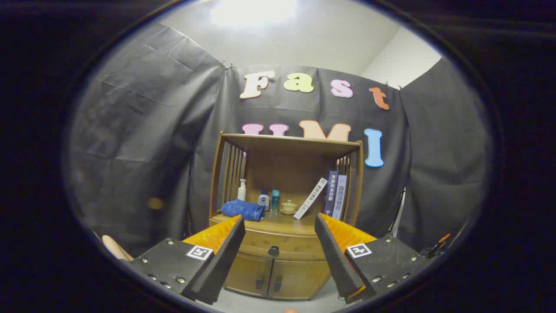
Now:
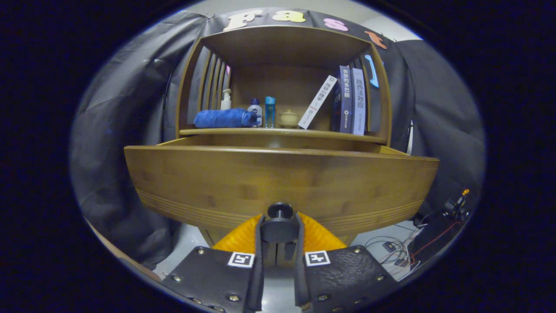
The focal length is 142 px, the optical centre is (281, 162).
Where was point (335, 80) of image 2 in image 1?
[325, 182]
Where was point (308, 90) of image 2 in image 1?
[307, 179]
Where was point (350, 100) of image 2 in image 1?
[332, 203]
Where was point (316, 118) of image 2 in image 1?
[311, 204]
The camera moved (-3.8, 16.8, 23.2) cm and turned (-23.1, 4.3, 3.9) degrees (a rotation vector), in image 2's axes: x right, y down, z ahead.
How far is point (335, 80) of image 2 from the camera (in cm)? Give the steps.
In image 1: (325, 182)
Lens distortion: too large to triangulate
Depth by eye: about 39.6 cm
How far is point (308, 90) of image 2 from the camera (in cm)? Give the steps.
In image 1: (307, 179)
Lens distortion: too large to triangulate
Depth by eye: about 58.3 cm
